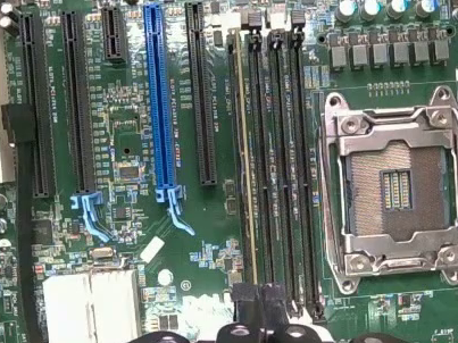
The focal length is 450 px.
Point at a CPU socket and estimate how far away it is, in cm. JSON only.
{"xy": [398, 208], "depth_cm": 22.7}
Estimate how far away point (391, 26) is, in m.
0.228
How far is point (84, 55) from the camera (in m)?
0.224
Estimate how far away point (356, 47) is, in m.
0.221
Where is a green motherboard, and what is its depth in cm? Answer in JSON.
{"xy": [232, 231], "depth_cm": 22.8}
